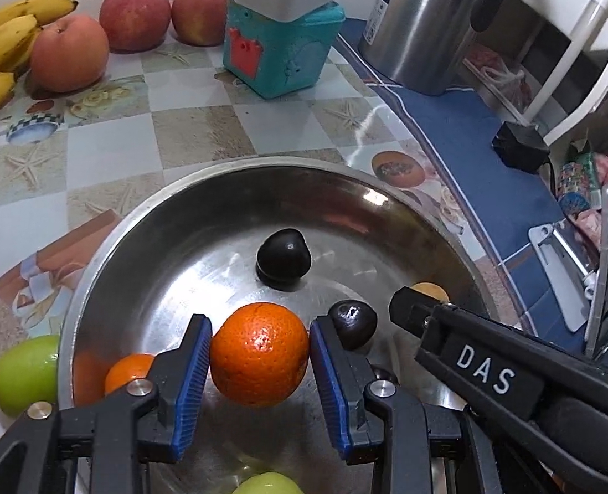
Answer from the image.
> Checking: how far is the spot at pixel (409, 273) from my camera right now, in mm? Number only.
213
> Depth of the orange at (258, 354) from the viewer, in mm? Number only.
108
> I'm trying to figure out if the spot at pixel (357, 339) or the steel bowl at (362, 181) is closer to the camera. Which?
spot at pixel (357, 339)
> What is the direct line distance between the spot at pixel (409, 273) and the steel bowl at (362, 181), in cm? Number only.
6.6
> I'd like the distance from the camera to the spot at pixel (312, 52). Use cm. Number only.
24.8
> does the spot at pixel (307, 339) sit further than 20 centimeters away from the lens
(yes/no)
No.
